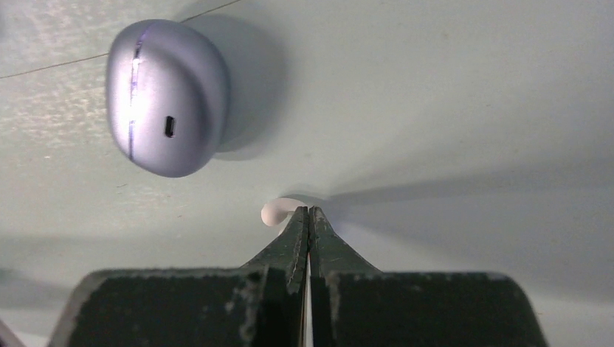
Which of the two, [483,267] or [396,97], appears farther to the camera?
[483,267]

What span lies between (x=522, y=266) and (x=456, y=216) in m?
0.042

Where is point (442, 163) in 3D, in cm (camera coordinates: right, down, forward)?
(5.6, -0.4, 13.0)

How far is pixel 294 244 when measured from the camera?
95 millimetres

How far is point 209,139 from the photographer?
0.415ft

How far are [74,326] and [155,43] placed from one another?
0.337 feet

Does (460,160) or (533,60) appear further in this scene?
(460,160)

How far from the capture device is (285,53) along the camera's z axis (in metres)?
0.123

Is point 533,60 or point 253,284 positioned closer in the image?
point 253,284

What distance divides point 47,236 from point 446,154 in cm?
26.8

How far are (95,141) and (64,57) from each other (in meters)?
0.043

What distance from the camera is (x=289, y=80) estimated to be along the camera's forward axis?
128 millimetres

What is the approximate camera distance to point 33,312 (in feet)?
0.989

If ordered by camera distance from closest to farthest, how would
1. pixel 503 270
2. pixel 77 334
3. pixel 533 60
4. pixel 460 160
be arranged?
pixel 77 334 → pixel 533 60 → pixel 460 160 → pixel 503 270

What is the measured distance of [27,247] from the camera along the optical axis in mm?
242

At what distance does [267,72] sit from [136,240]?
0.148 m

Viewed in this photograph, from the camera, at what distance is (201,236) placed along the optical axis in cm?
18.8

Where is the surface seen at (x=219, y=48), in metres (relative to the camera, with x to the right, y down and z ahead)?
(-0.035, -0.050, 0.128)

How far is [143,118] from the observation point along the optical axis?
11.9 centimetres

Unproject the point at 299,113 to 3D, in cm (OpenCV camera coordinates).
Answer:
(-0.3, -2.5, 13.4)

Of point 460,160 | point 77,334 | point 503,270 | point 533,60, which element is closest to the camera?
point 77,334

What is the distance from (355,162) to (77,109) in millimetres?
142

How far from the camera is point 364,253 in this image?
165mm
